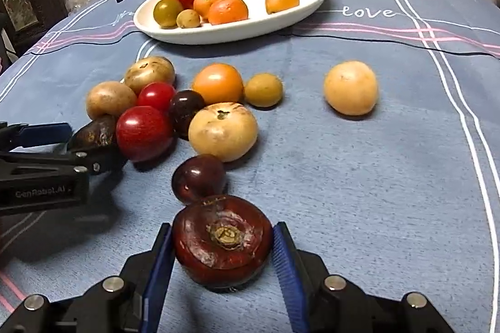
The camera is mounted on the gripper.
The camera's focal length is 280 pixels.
1. Of the yellow fruit at pixel (263, 91) and the dark red fruit at pixel (223, 237), which object has the smaller physical size?
(A) the yellow fruit
(B) the dark red fruit
A
2. The dark red fruit at pixel (223, 237) stays where it is. Does the yellow fruit at pixel (263, 91) need to move up or down in the image to get there?
(A) up
(B) down
B
3. Moving the yellow fruit at pixel (263, 91) so it sits at the dark red fruit at pixel (223, 237): farther from the camera, or closer to the camera?
(A) closer
(B) farther
A
